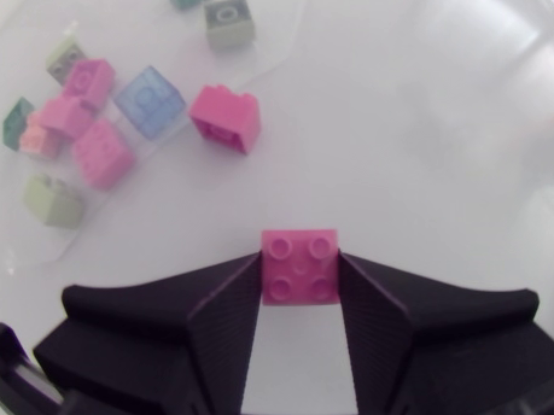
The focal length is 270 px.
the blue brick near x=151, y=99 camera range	13.6 cm.
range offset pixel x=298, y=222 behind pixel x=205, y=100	2.2 cm.
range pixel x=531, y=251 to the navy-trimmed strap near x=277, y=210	No navy-trimmed strap in this image.
